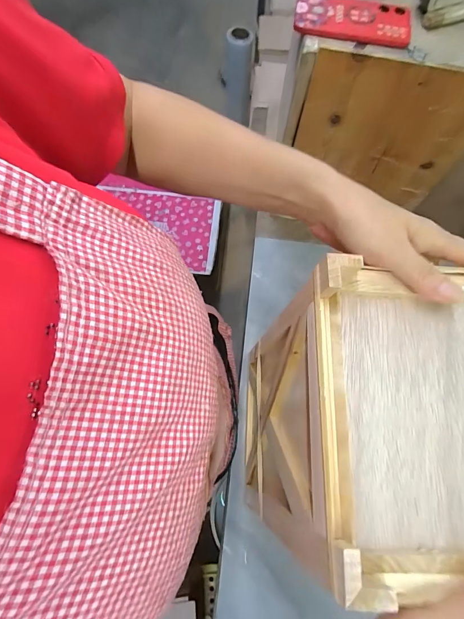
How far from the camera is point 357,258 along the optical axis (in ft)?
0.792

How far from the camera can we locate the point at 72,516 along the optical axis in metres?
0.152

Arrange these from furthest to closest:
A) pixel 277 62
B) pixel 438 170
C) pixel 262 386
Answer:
pixel 277 62 > pixel 438 170 > pixel 262 386

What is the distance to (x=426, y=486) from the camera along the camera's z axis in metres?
0.222

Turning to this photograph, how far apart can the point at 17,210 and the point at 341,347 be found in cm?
21.1

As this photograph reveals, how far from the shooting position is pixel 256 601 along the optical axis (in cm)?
53.9

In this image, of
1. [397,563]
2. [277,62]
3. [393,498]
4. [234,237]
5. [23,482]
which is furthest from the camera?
[234,237]

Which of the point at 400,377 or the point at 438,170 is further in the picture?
the point at 438,170

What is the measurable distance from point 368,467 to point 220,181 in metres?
0.258

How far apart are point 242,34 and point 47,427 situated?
63.34 inches

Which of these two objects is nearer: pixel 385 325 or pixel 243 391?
pixel 385 325

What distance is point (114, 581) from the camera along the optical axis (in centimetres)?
16.2

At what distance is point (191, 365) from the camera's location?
0.675 ft

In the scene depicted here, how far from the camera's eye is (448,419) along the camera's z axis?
9.36 inches

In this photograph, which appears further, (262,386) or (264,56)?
(264,56)

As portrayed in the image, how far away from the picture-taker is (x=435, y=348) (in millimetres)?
255

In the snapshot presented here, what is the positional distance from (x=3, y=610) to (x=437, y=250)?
1.057 feet

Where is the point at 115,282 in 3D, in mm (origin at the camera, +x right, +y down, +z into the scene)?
(-60, -14, 179)

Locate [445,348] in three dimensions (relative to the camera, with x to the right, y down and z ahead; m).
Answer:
(0.166, 0.031, 0.255)

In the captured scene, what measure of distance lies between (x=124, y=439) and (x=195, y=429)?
49 mm

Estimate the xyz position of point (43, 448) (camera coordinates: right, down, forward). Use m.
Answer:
(-0.079, 0.059, 0.148)

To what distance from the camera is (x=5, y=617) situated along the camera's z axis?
0.437 ft

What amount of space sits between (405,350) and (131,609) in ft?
0.765
